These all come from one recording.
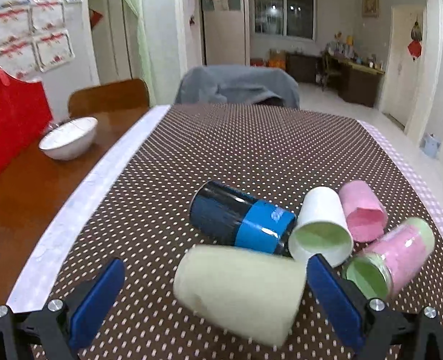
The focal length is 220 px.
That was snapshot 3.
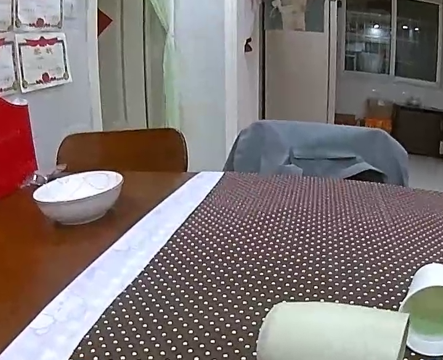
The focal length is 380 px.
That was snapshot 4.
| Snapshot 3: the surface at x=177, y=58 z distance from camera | 7 ft |
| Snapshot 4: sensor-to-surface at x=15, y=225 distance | 2 ft |
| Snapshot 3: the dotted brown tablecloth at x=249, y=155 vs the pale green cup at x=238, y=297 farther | The dotted brown tablecloth |
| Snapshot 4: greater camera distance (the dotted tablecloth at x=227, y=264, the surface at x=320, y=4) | The surface at x=320, y=4 |
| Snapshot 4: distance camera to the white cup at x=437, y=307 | 1 ft |
